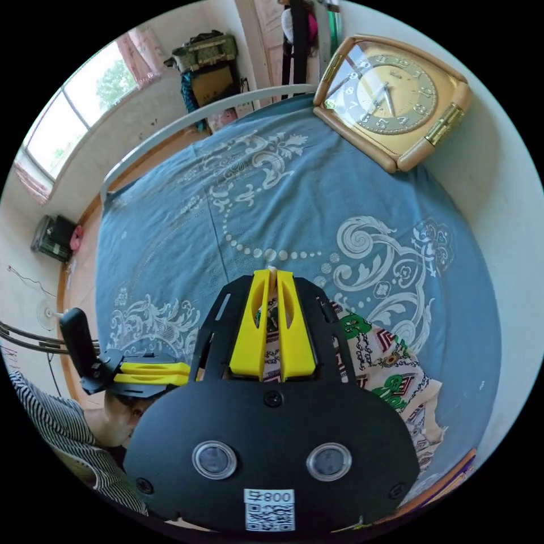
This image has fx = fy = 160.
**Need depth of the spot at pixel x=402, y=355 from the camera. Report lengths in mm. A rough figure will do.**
Around 219 millimetres.

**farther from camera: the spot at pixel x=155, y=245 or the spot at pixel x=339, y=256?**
The spot at pixel x=155, y=245.

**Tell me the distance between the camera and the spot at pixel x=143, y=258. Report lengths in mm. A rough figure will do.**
Around 366 millimetres.

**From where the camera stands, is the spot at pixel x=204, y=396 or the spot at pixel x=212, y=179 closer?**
The spot at pixel x=204, y=396.

